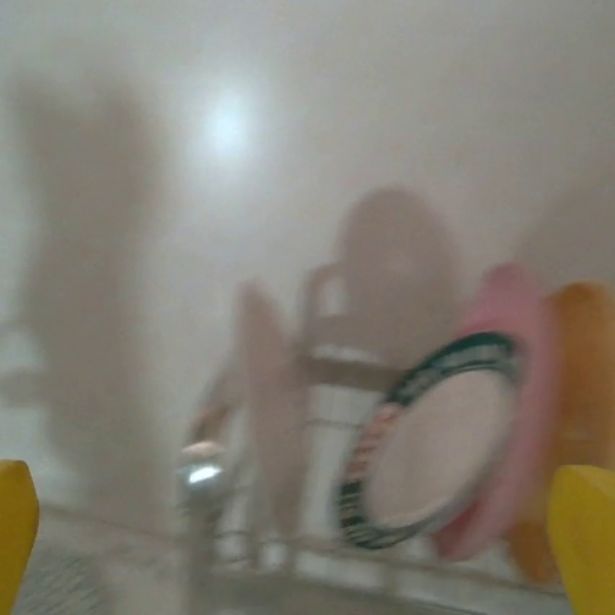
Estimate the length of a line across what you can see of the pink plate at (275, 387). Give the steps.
Actual span ≈ 15.4 cm
Edges: (253, 285), (299, 511)
Span in the image = √((299 - 253)² + (511 - 285)²) = 231 px
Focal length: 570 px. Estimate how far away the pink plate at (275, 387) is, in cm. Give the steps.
Distance from the camera = focal length · actual span / span in the image = 570 · 15.4 / 231 = 38.0 cm
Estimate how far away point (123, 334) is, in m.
0.656
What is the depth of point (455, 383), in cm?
42.6
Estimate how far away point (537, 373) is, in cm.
29.3
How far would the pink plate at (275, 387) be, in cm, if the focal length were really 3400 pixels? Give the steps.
Distance from the camera = focal length · actual span / span in the image = 3400 · 15.4 / 231 = 226.7 cm
